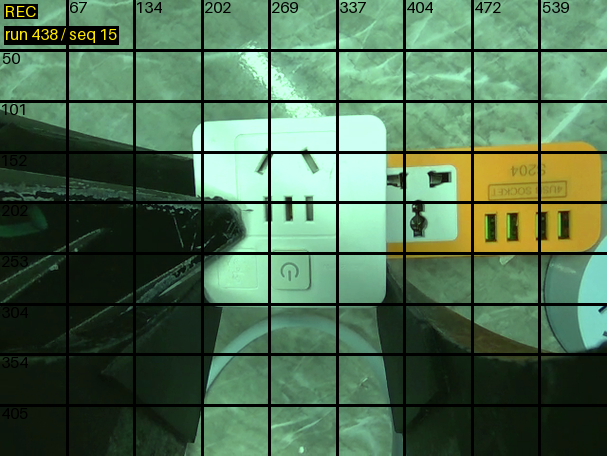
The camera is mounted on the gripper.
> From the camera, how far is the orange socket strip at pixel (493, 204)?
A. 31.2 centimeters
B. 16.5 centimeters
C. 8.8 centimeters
B
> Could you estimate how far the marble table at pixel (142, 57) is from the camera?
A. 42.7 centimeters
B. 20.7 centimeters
B
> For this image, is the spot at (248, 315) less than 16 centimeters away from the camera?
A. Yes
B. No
B
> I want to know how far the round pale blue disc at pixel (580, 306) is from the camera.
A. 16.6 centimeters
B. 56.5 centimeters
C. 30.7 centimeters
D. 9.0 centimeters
A
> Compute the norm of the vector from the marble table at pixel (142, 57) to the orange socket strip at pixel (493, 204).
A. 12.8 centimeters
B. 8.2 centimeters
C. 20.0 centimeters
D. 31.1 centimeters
C
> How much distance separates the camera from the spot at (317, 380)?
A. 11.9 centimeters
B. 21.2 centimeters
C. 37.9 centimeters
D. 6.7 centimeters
B
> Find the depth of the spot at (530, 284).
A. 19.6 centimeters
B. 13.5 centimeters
A
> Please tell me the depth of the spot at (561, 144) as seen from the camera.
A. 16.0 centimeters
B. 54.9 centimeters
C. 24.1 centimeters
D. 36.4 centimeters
A
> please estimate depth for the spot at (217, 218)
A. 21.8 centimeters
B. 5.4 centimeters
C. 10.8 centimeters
C
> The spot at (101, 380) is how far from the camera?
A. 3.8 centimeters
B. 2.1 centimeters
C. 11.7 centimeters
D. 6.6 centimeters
D
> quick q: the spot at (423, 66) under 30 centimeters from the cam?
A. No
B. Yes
B
